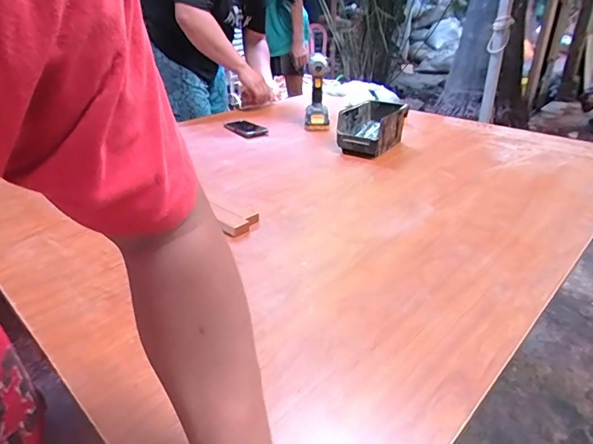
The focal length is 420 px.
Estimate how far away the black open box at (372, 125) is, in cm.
120.0
